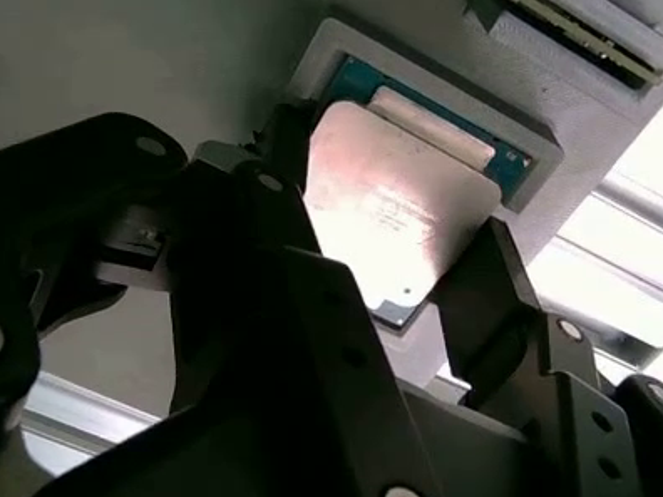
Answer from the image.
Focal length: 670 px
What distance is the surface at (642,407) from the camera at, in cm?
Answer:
around 10.9 cm
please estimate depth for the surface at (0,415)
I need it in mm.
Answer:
around 65 mm
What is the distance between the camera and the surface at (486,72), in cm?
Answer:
around 14.2 cm
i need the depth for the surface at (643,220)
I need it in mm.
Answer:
around 166 mm
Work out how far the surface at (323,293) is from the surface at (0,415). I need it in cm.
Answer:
around 4.1 cm
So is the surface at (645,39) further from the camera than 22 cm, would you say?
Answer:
no
